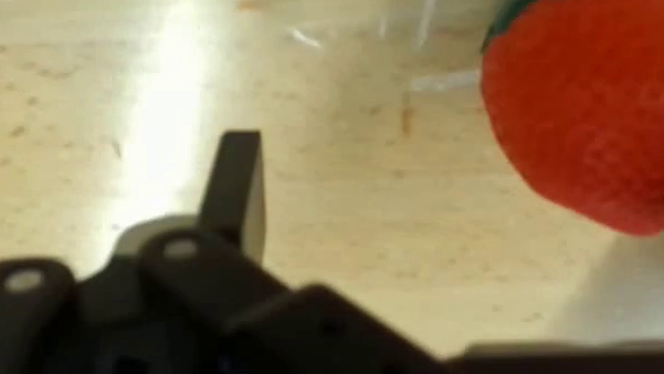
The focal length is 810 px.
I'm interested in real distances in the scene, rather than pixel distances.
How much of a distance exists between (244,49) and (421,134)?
0.151 ft

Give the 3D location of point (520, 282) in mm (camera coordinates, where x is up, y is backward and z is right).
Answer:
(-26, -226, 53)

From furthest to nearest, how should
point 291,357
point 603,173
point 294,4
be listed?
point 294,4
point 603,173
point 291,357

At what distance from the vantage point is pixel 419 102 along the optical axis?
0.590 ft

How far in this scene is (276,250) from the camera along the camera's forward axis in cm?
21.4

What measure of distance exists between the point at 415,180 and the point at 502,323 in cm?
6.6

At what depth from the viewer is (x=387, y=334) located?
3.44 inches

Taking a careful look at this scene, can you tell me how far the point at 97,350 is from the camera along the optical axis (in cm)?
10.4

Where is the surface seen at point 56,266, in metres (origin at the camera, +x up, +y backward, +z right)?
(-0.010, -0.109, -0.036)

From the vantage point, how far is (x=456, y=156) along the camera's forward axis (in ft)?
0.629

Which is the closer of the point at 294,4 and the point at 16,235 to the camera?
the point at 294,4

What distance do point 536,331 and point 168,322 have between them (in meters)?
0.160

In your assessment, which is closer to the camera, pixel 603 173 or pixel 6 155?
pixel 603 173

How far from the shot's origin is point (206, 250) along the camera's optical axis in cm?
11.2

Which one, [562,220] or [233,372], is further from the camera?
[562,220]

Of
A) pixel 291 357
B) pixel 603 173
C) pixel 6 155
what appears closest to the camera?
pixel 291 357

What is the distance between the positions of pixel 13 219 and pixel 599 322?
16.4cm

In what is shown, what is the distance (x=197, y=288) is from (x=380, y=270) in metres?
0.121

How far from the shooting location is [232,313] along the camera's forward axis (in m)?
0.098

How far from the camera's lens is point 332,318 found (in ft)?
0.298

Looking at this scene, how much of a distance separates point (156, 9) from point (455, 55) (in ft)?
0.206

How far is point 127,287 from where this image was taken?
0.112 m

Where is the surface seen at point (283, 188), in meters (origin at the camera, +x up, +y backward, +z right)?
(0.000, -0.198, -0.012)
